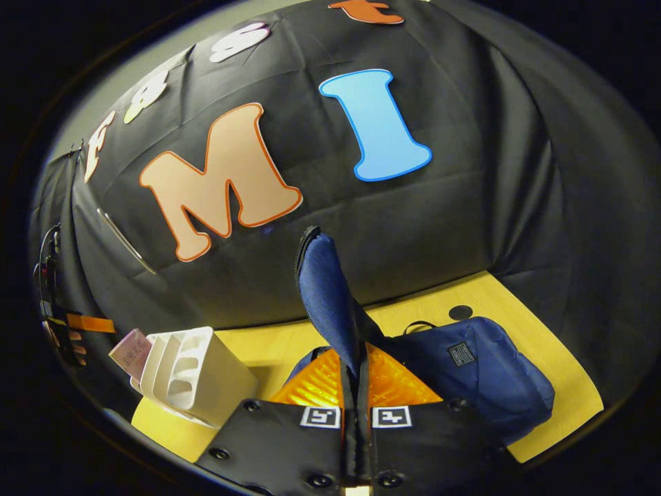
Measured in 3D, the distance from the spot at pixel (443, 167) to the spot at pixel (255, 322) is 0.676 m.
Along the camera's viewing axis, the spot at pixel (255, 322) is 0.604 m out.
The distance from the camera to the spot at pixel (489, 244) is 0.474 m.
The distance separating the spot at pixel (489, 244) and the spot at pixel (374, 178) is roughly 0.370 m.
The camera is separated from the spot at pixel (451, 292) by 0.500 m.
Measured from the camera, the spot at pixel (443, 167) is 0.391 m away.
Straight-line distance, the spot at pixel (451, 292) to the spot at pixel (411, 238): 0.206 m.
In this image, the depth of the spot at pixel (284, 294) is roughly 0.547 m.
